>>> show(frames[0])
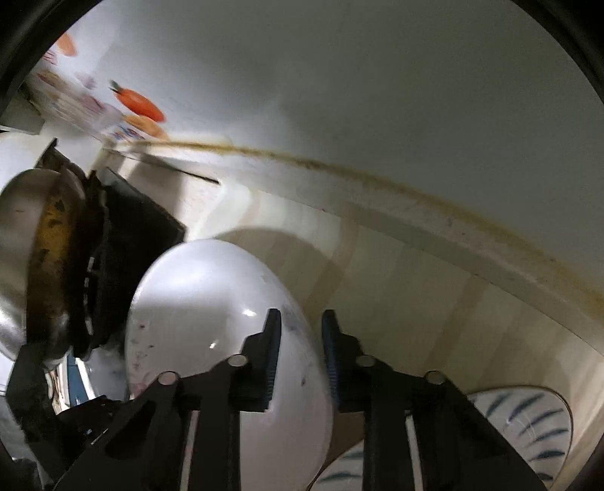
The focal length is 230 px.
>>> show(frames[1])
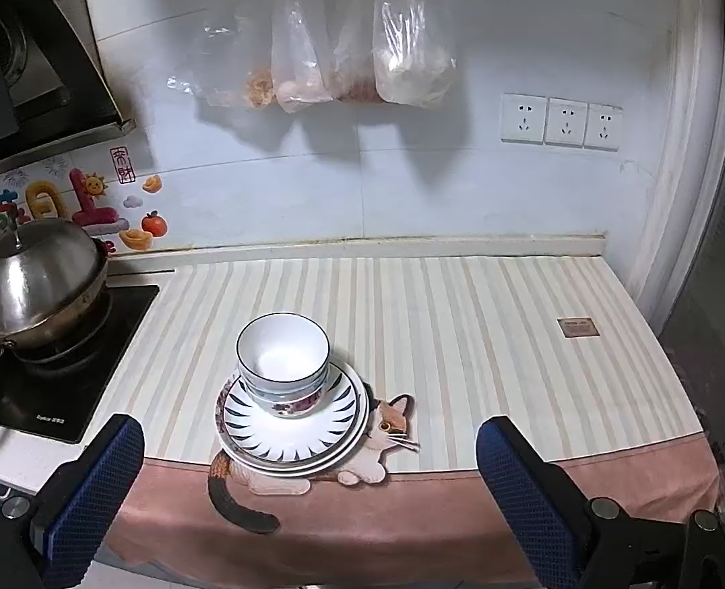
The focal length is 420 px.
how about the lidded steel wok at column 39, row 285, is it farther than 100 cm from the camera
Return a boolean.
false
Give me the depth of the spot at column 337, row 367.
about 57.5 cm
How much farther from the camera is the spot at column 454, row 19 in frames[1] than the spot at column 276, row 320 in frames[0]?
45.4 cm
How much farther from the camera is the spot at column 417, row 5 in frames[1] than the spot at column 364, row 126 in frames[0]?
37.8 cm
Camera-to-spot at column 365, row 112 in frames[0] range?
about 7.5 cm
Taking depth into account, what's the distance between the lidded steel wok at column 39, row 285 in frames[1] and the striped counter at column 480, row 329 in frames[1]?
about 74.2 cm
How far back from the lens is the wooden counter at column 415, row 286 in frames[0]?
about 12.1 cm
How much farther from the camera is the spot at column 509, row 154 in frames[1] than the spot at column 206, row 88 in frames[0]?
62.1 cm
